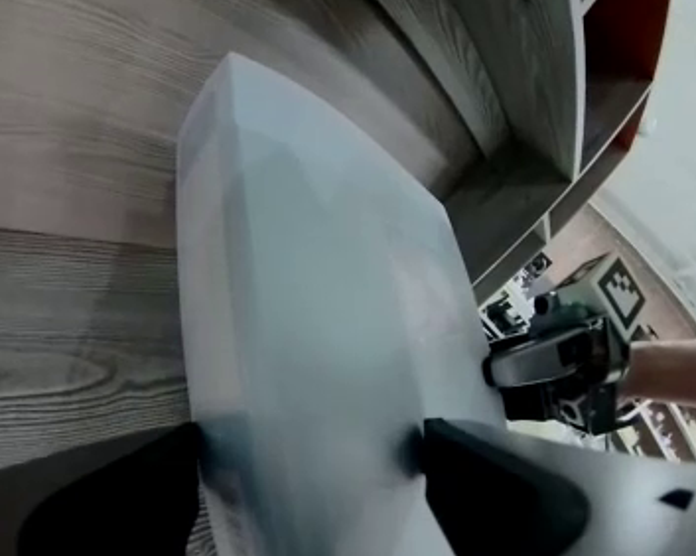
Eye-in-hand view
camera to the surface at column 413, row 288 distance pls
136 millimetres.
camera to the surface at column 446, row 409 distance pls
131 millimetres.
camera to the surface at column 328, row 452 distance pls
78 millimetres.
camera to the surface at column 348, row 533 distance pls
72 millimetres.
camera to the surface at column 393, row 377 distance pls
109 millimetres.
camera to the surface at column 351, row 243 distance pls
114 millimetres.
